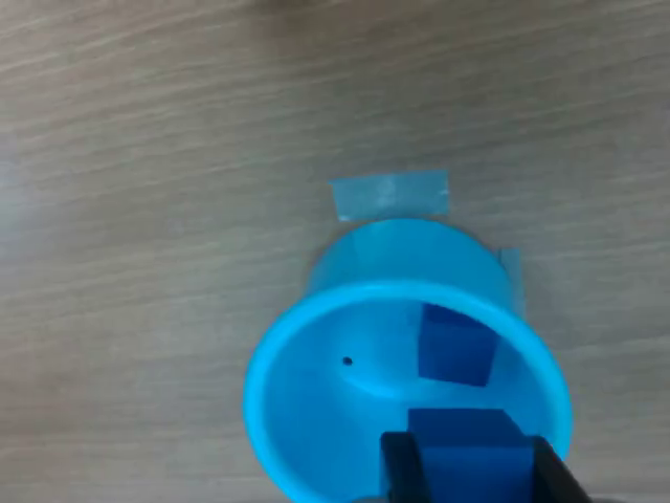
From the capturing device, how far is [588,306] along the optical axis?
25.4cm

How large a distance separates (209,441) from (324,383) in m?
0.084

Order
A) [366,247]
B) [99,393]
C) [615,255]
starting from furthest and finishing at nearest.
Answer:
[99,393]
[615,255]
[366,247]

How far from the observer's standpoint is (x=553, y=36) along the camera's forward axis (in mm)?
216

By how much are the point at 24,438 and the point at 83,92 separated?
18.4cm

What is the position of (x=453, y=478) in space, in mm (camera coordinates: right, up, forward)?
(26, -49, 140)

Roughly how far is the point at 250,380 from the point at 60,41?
5.73 inches

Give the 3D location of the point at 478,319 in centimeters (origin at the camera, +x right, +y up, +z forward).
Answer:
(4.1, -1.8, 18.0)

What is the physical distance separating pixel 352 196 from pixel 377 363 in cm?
7.3

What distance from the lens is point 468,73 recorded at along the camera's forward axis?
224mm

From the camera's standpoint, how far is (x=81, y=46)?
0.782ft

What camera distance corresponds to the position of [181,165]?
0.252 m

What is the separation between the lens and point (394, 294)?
0.180m

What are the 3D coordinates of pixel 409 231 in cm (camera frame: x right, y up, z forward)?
(2.7, 0.8, 23.1)

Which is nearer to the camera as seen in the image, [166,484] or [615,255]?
[615,255]

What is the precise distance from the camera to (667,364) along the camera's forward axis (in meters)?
0.260

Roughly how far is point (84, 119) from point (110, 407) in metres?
0.139

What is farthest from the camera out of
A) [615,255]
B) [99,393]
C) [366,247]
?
[99,393]

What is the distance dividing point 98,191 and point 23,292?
6.6 centimetres

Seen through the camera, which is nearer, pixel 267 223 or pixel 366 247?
pixel 366 247

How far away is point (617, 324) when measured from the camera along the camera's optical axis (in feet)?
0.838

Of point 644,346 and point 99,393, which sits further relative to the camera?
point 99,393

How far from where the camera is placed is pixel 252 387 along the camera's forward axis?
19.9 cm
